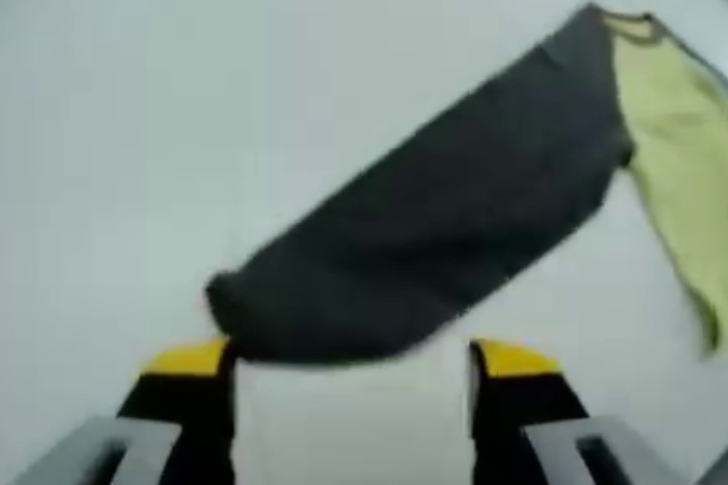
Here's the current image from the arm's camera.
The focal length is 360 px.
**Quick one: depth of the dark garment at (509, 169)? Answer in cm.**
It's roughly 22.0 cm from the lens.

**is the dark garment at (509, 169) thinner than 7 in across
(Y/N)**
Y

